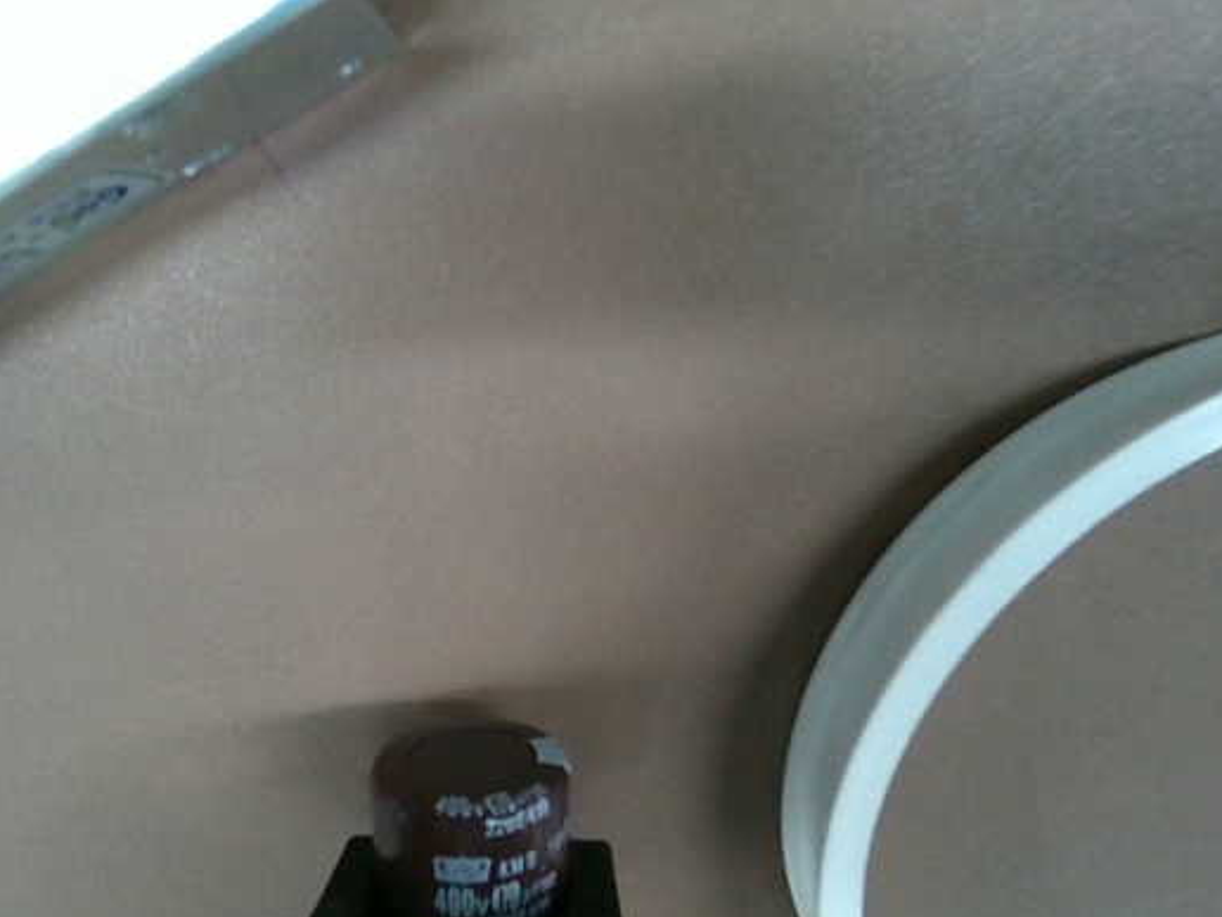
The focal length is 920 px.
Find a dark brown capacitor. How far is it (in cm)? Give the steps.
Pixel: (467, 875)
Opposite edges: (389, 899), (564, 899)
Size in the image = 564 - 389 = 175 px
Actual size ≈ 2.6 cm
Depth = focal length × actual size / size in the image = 920 × 2.6 / 175 = 13.7 cm
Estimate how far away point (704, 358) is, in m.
0.140
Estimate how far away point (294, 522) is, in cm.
15.0
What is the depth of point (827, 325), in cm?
13.8
